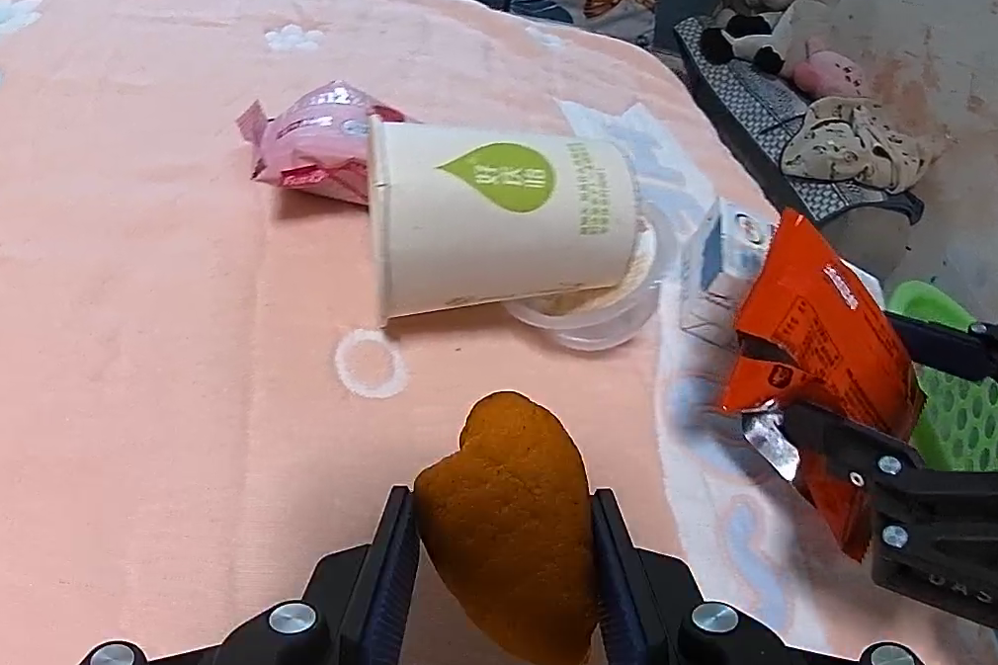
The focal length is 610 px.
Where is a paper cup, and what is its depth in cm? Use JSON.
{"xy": [478, 217], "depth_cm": 16.9}
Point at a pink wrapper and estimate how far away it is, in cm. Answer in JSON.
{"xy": [313, 146], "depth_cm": 21.5}
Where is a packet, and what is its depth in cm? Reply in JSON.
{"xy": [841, 356], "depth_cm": 19.2}
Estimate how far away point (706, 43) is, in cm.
118.5
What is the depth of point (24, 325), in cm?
16.8
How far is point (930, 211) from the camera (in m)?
0.94
